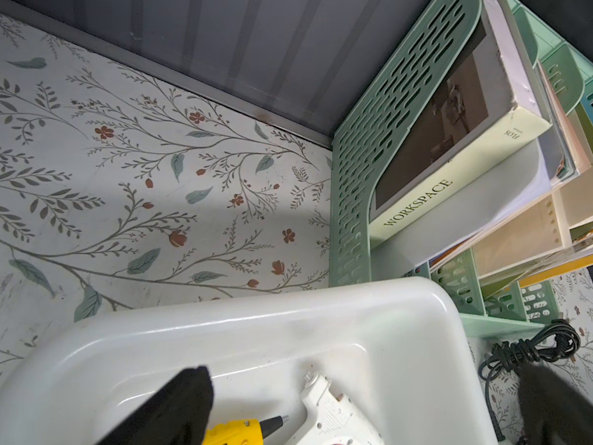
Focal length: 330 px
From the viewpoint of this photo, point (453, 271) is 41.1 cm away.
The depth of point (541, 235) exceeds that of point (529, 186) by 9.6 cm.
Point (529, 186) and point (498, 59) are 8.9 cm apart.
The depth of point (296, 228) is 41.1 cm.
The depth gap between point (498, 59) and the farther point (312, 190) is 23.6 cm.
In the real scene, point (453, 271) and point (541, 235) are separated by 13.3 cm, point to point.
The camera sees point (307, 195) at a depth of 43.5 cm.
